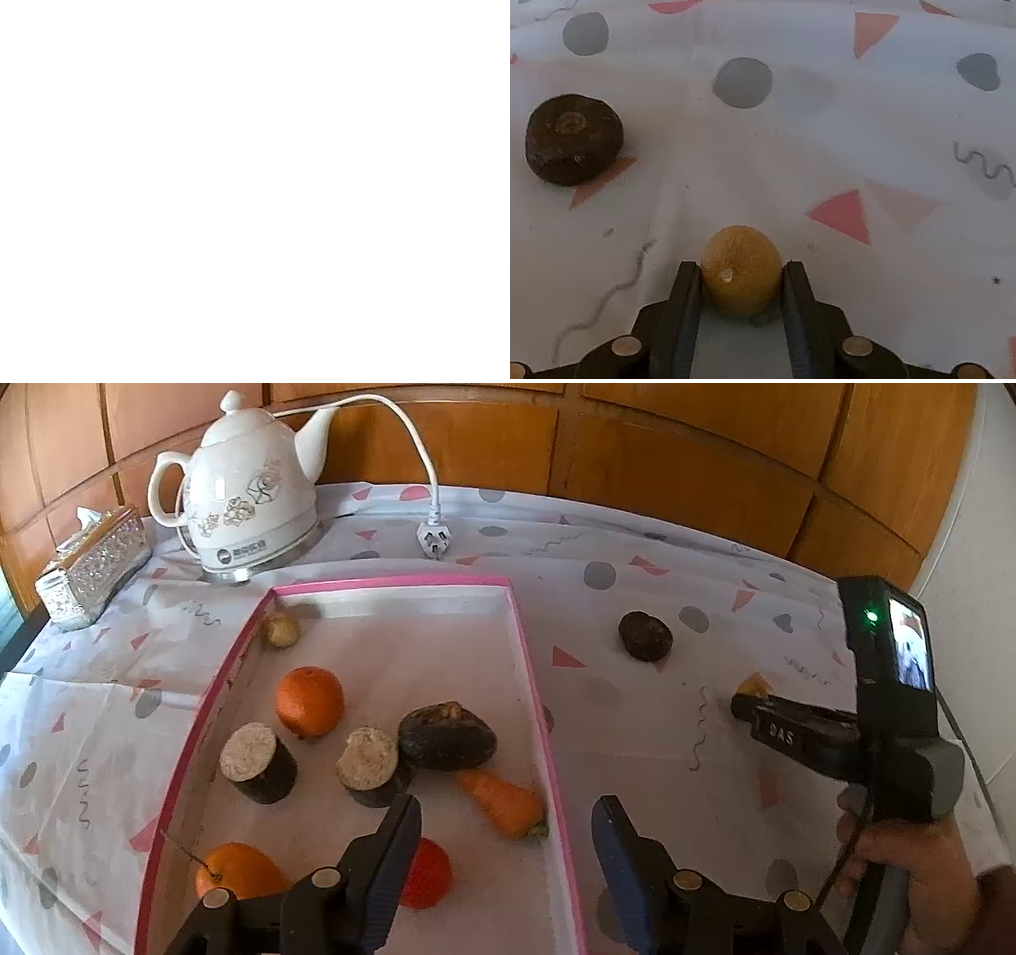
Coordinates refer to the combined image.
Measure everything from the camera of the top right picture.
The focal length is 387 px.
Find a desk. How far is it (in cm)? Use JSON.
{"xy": [874, 122], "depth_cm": 17.1}
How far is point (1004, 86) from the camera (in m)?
0.183
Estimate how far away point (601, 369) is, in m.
0.068
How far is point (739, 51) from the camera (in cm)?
19.7
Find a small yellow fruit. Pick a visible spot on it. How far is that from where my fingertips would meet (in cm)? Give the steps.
Where the fingertips would meet: at (741, 275), depth ≈ 12.9 cm
Small yellow fruit: at (741, 280), depth ≈ 10.8 cm
Forward = object depth − fingertip depth = 10.8 − 12.9 = -2.1 cm
Right of the fingertips ≈ 0.0 cm
Down from the fingertips ≈ -0.5 cm
Distance = √(forward² + right² + down²) = √((-2.1)² + 0.0² + (-0.5)²) = 2.2 cm
